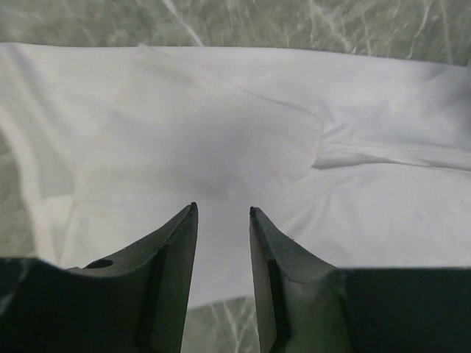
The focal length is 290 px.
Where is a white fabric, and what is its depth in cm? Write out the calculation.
Location: (349, 146)
Opposite edges: (232, 296), (237, 48)
Apparent span = sqrt((237 - 232)^2 + (296 - 48)^2) = 248 px
Real span ≈ 22.1 cm
Distance from the camera = focal length * real span / apparent span = 290 * 22.1 / 248 = 25.8 cm
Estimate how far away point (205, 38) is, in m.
0.240
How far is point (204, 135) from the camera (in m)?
0.246
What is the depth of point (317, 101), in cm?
26.9
